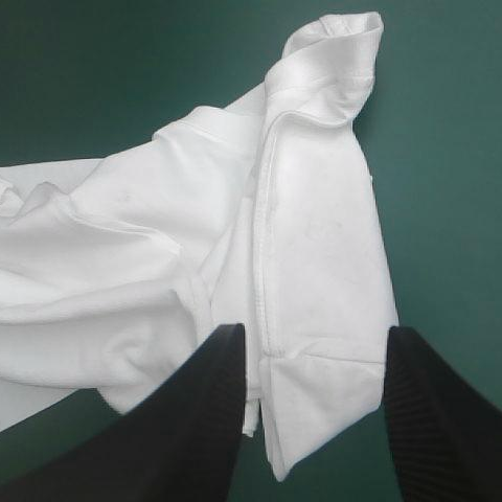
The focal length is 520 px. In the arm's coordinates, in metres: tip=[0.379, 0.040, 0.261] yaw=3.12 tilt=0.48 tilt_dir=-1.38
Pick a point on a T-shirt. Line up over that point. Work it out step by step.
T-shirt: at (311, 240)
Where the gripper would land: (339, 319)
Error right in the image ≈ -0.016 m
Error up in the image ≈ 0.040 m
Image right, in the arm's axes = (cos(yaw), sin(yaw)) = (cos(3.12), sin(3.12)) = (-1.000, 0.022)
Image up, in the arm's axes = (-sin(yaw), cos(yaw)) = (-0.022, -1.000)
Move = error right × image right + error up × image up = -0.016 × (-1.000, 0.022) + 0.040 × (-0.022, -1.000) = (0.015, -0.040) m
Target = tip + move = (0.379, 0.040) + (0.015, -0.040) = (0.394, 0.000) m
Distance to move = √(0.015² + (-0.040)²) = 0.043 m
Already lined up (within 0.02 m)? 0.043 ≥ 0.02, so no
